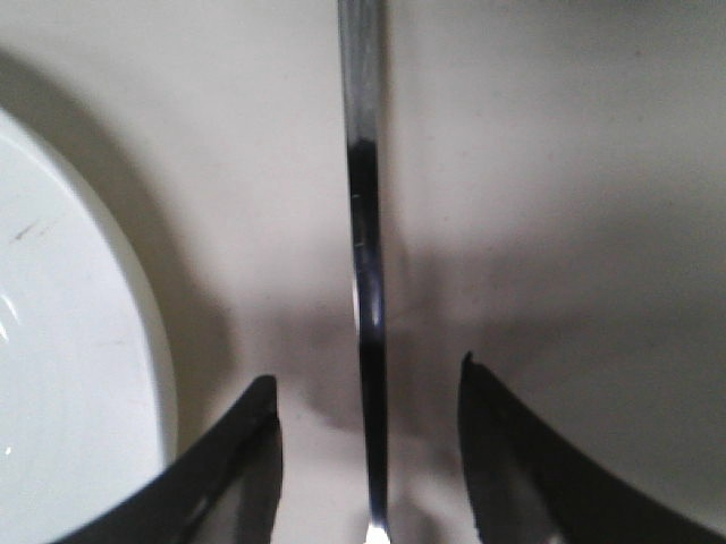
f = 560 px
<question>What two moves in the plane normal to the approach direction would put the TCP in line with the white plate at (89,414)?
a: 7.6 cm to the left and 2.2 cm up
b: 7.6 cm to the left and 2.2 cm down
c: 7.6 cm to the right and 2.2 cm down
d: 7.6 cm to the right and 2.2 cm up</question>
<answer>b</answer>
<question>How far forward must the end effector still travel before its fingertips draw level with the white plate?
a: 2.9 cm
b: 5.7 cm
c: 11.0 cm
d: 21.5 cm</question>
<answer>a</answer>
